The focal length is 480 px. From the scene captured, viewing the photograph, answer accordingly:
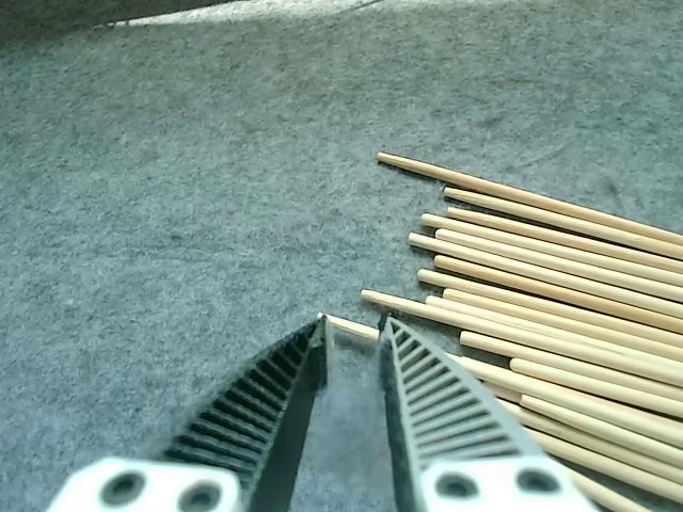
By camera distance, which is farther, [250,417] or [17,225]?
[17,225]

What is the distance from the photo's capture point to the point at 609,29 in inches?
10.92

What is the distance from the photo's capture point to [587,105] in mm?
251

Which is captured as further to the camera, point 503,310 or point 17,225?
point 17,225

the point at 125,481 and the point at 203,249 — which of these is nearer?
the point at 125,481

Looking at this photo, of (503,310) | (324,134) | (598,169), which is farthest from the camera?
(324,134)

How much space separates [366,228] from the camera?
23.4cm

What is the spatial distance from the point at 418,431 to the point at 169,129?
258 mm

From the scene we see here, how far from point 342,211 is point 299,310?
5.6 cm

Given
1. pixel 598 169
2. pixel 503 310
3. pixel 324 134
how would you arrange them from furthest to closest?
pixel 324 134
pixel 598 169
pixel 503 310

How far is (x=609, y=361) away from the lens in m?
0.181

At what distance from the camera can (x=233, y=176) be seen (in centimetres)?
26.4

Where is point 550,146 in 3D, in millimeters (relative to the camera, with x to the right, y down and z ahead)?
(104, -55, 241)

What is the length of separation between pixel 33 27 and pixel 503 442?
454 mm

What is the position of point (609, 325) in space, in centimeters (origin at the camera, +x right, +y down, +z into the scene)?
(10.5, 2.7, 19.0)

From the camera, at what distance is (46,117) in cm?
31.6

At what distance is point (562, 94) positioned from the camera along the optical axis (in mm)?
258

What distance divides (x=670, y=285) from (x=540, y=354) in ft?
0.205

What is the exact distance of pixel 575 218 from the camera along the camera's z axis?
0.705 ft

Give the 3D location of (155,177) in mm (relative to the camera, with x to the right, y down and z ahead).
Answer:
(-105, -44, 273)

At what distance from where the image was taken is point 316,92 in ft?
0.947

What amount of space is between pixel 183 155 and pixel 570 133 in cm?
21.0

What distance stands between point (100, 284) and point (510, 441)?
21.7 centimetres
